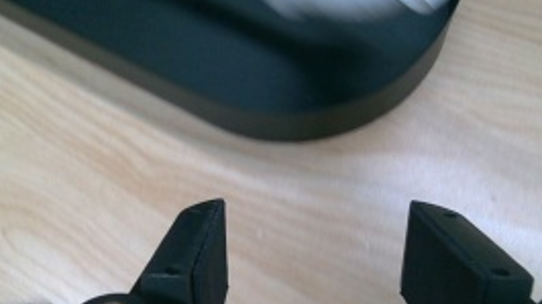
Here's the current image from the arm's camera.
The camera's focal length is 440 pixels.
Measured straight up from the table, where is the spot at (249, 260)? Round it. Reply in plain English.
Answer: Relative to the table, the height of the spot at (249, 260) is 0 inches.
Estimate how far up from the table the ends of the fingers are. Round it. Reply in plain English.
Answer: The fingertips are 3 inches off the table.
